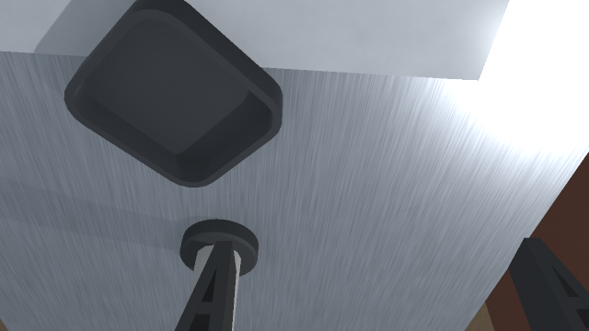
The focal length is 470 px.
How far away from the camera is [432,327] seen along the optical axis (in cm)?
68.5

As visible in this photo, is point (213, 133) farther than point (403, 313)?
No

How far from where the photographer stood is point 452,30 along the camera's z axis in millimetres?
366

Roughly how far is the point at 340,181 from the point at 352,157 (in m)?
0.034

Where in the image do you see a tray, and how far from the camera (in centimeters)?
(176, 94), 40.7 centimeters

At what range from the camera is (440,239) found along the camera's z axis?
54.5cm

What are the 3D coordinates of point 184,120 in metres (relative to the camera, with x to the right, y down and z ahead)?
(-0.100, -0.041, 0.426)

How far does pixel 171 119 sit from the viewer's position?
0.425 m

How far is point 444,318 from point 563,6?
1.512ft

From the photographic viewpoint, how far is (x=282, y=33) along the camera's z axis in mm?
370

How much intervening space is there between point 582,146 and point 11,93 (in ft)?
1.731

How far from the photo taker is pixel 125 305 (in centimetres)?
65.5

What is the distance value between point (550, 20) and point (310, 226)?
1.009ft

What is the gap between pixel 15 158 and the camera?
467mm

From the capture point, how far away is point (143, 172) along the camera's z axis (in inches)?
18.82

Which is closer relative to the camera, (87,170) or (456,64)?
(456,64)

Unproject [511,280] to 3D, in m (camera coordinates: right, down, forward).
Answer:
(0.411, 0.219, 0.889)

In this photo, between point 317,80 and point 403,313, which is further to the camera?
point 403,313
